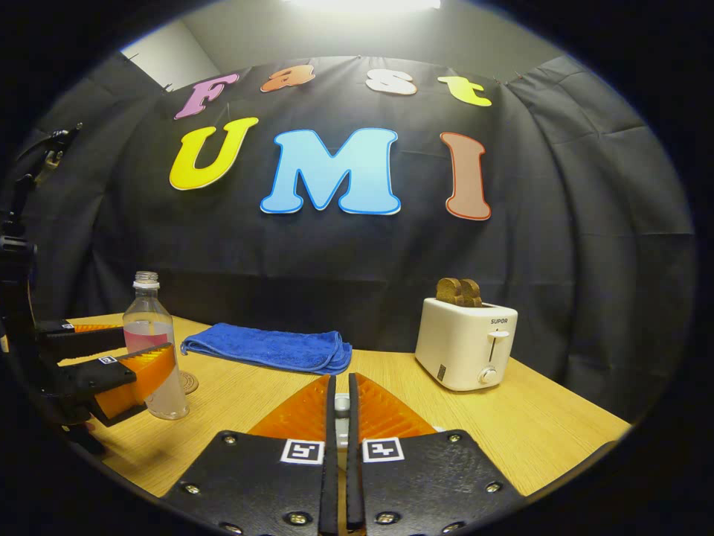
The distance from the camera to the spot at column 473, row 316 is 32.5 cm.
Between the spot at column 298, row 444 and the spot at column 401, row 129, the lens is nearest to the spot at column 298, row 444.
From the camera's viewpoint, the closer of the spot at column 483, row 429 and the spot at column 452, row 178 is the spot at column 483, row 429.
